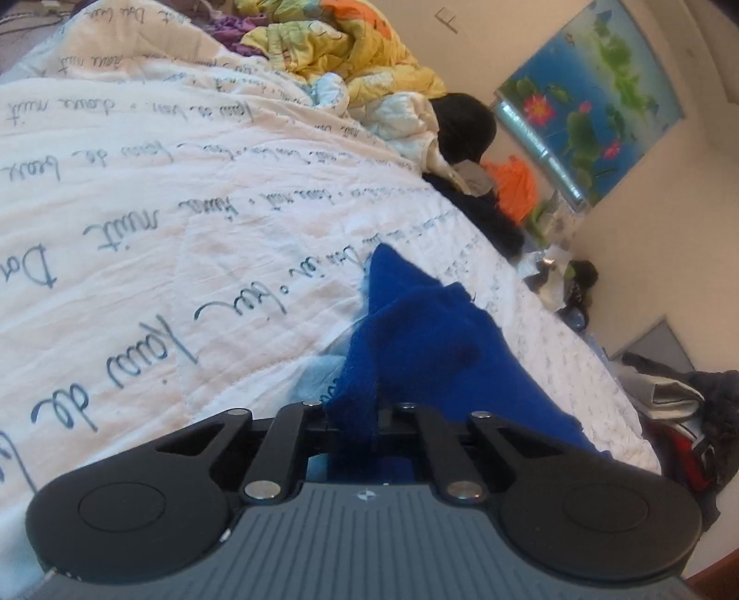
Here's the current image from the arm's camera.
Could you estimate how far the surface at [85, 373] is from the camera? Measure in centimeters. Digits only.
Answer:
9.1
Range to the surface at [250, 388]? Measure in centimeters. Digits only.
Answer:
14.0
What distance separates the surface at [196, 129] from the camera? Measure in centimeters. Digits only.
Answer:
23.5
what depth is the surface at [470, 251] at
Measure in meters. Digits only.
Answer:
0.520
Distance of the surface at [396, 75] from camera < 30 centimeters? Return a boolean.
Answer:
false
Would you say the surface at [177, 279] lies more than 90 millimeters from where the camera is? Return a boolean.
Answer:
true
